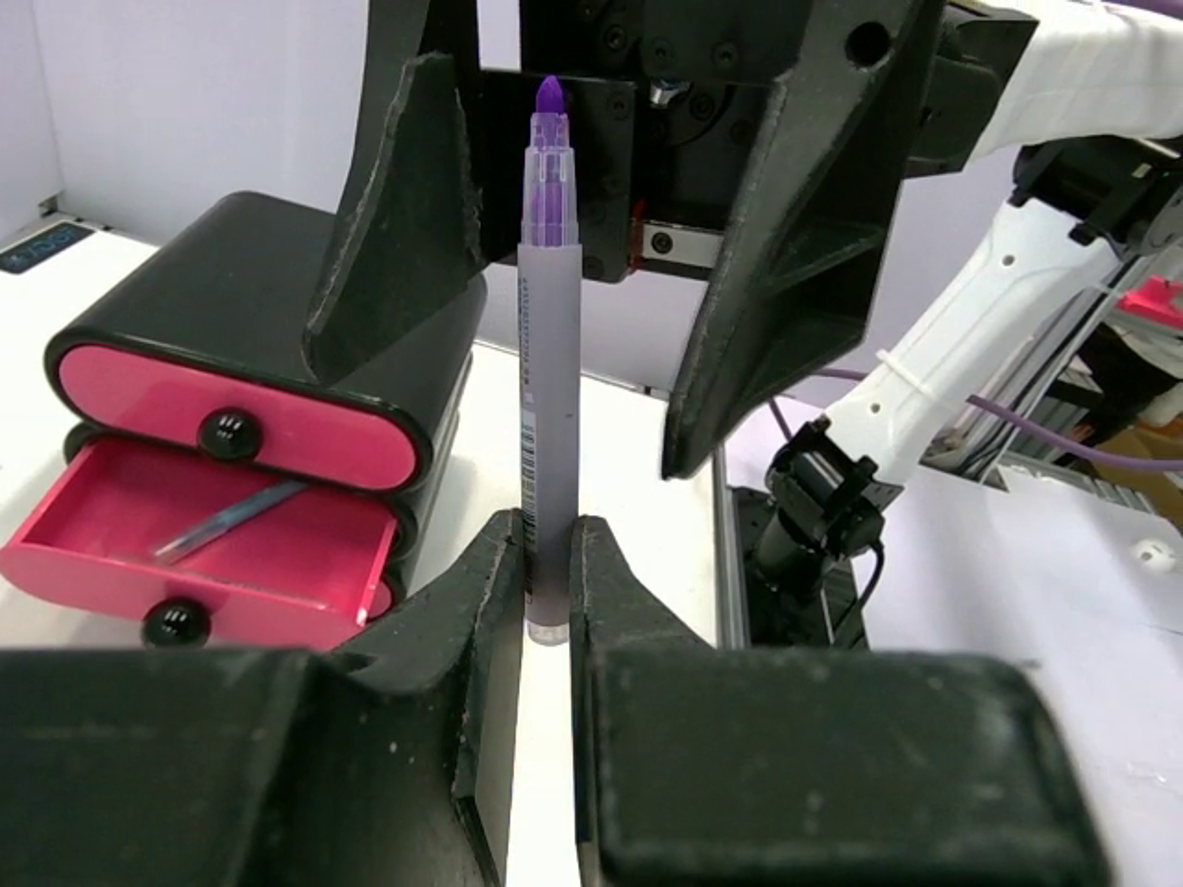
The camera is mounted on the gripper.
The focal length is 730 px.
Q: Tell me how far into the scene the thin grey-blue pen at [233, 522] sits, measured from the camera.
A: 0.408 m
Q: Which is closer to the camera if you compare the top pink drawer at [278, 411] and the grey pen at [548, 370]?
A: The grey pen
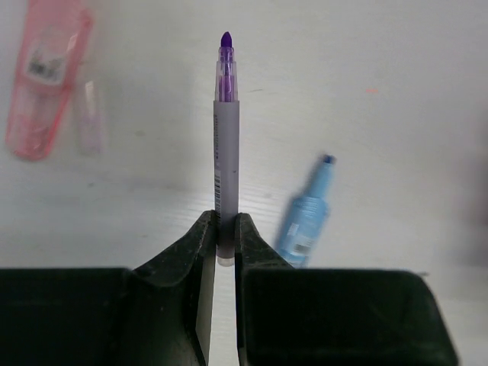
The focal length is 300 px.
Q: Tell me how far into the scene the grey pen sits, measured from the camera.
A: 0.126 m
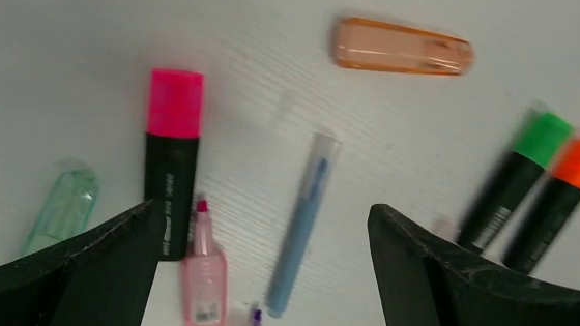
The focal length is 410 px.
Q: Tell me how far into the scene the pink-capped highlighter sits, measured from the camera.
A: 0.208 m
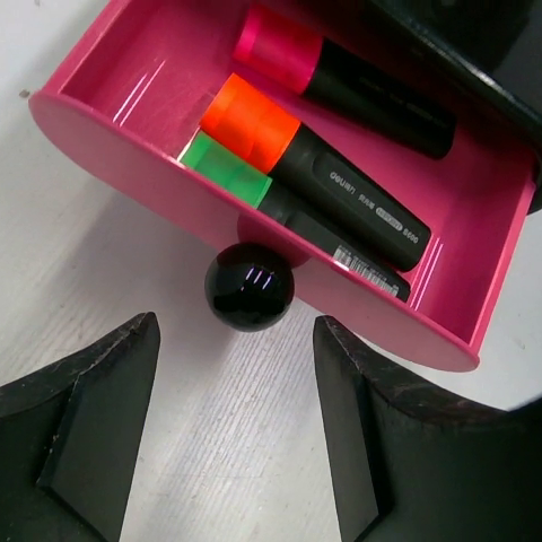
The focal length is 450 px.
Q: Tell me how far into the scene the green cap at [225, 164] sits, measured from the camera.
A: 0.161 m
